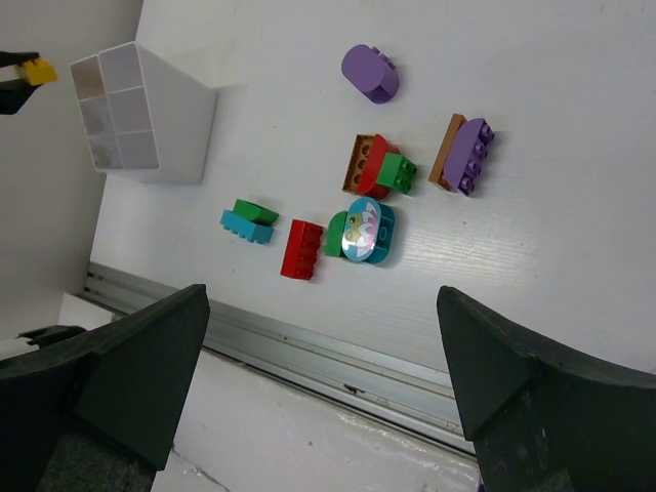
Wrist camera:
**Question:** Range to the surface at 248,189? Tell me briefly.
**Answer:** It's 53.5 cm away.

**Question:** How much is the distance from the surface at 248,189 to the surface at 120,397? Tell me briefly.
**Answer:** 46.1 cm

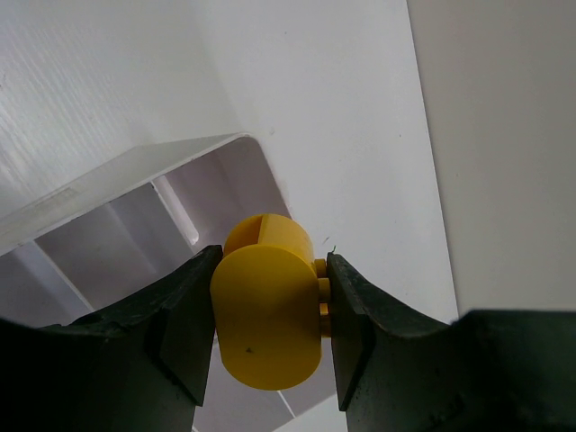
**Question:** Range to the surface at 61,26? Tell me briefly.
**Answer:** It's 21.8 cm away.

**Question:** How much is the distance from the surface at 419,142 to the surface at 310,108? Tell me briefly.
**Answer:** 23.1 cm

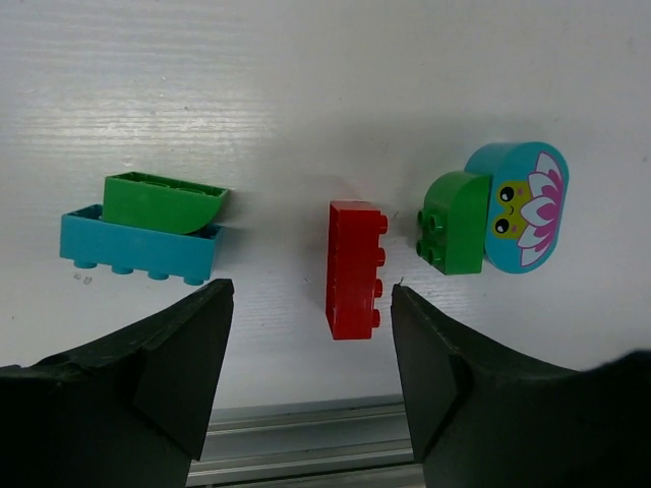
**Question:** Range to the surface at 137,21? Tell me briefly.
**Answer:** It's 17.9 cm away.

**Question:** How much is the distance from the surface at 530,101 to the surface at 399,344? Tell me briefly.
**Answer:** 15.5 cm

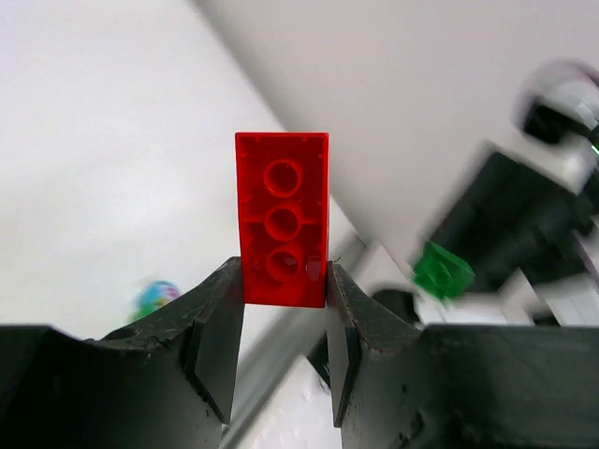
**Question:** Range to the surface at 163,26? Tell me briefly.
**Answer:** It's 69.3 cm away.

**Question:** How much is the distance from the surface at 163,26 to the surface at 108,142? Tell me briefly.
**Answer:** 33.0 cm

